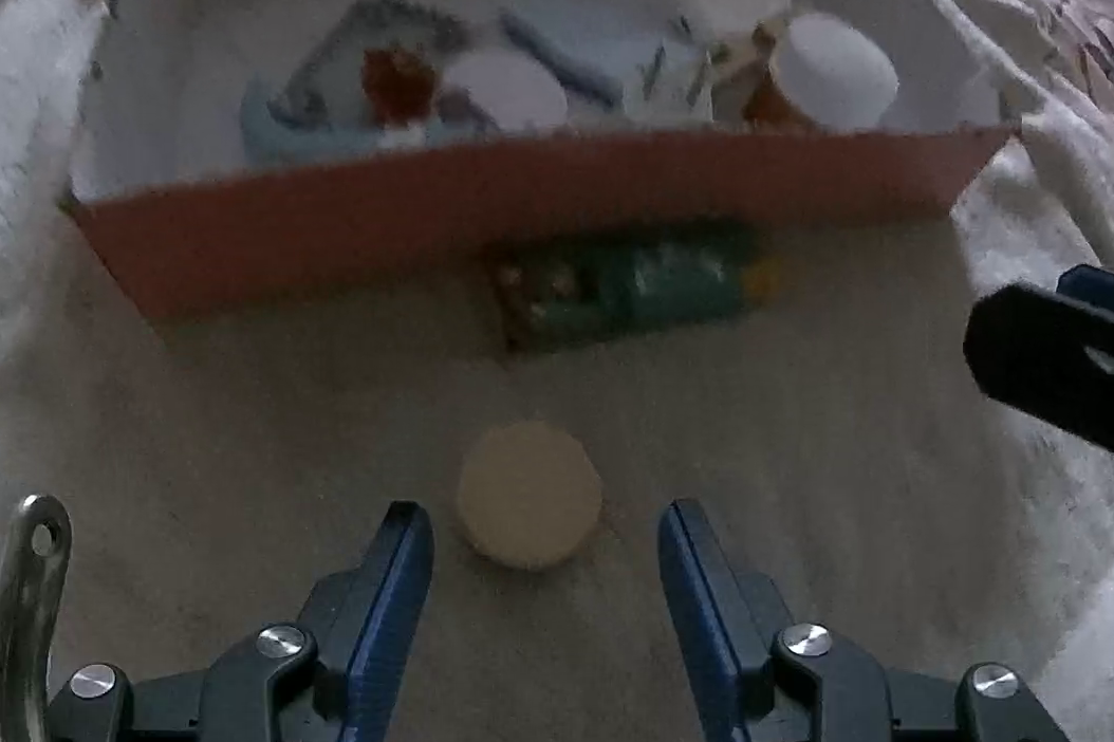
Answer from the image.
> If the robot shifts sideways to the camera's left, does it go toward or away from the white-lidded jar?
away from
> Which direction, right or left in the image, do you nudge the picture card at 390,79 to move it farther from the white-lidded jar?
left
